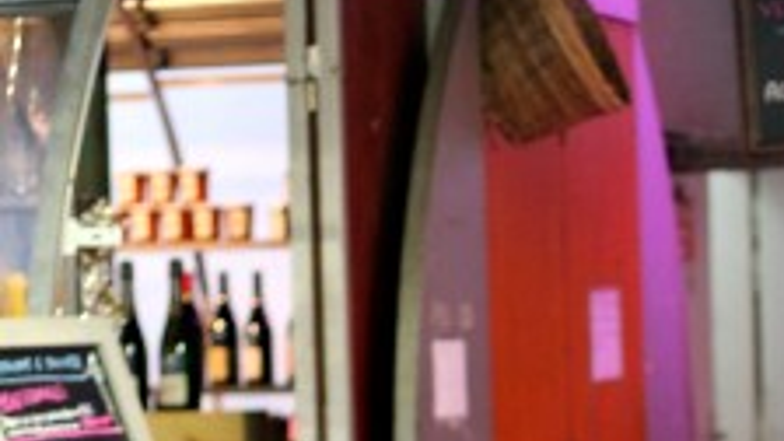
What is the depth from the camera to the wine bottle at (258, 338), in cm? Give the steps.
Edges: (258, 272), (257, 389)
Physical size across the view ≈ 31.3 cm
Size in pixels = √((258 − 257)² + (389 − 272)²) = 117 px
Focal length ≈ 3510 px
Depth = focal length × physical size ÷ size in pixels = 3510 × 31.3 ÷ 117 = 939.0 cm
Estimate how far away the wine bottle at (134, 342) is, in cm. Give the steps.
Edges: (121, 265), (145, 407)
Physical size across the view ≈ 35.4 cm
Size in pixels = √((145 − 121)² + (407 − 265)²) = 144 px
Depth = focal length × physical size ÷ size in pixels = 3510 × 35.4 ÷ 144 = 862.9 cm
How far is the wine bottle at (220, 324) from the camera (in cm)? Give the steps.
Edges: (222, 272), (222, 392)
Physical size across the view ≈ 31.3 cm
Size in pixels = 392 − 272 = 120 px
Depth = focal length × physical size ÷ size in pixels = 3510 × 31.3 ÷ 120 = 915.5 cm
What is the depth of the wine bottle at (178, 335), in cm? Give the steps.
Edges: (181, 262), (180, 410)
Physical size across the view ≈ 37.0 cm
Size in pixels = √((181 − 180)² + (410 − 262)²) = 148 px
Depth = focal length × physical size ÷ size in pixels = 3510 × 37.0 ÷ 148 = 877.5 cm
